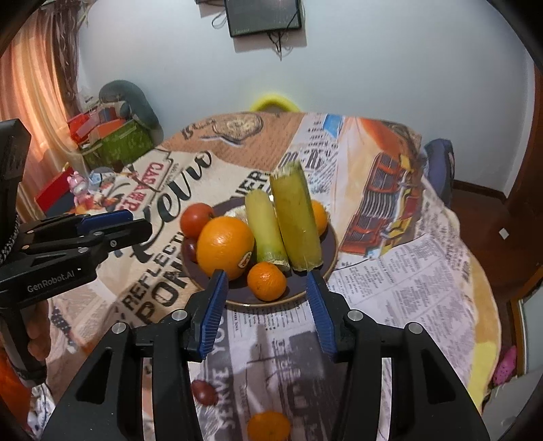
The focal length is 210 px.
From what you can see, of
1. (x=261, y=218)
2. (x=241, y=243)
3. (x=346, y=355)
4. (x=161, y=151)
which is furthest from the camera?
(x=161, y=151)

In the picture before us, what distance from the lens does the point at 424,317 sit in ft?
0.53

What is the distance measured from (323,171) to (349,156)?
6.1cm

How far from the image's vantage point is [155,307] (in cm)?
21.1

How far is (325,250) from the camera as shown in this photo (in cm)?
23.7

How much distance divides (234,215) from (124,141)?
1412 millimetres

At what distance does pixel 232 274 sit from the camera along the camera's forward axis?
0.20 m

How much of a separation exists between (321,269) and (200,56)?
1387mm

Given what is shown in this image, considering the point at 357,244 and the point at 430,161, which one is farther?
the point at 430,161

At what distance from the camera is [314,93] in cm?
101.4

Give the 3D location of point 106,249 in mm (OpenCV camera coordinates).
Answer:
(-109, 17, 113)

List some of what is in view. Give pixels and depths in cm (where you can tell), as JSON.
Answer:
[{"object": "loose mandarin", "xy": [267, 425]}, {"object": "loose dark fruit", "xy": [203, 391], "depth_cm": 13.1}]

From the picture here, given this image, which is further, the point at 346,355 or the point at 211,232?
the point at 211,232

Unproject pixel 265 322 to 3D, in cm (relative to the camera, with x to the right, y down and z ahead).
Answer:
(0.0, 9.7, 19.2)

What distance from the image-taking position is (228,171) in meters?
0.41

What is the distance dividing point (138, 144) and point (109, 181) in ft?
4.03

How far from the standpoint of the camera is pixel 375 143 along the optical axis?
0.36 m

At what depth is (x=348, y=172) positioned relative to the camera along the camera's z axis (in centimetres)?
33.0
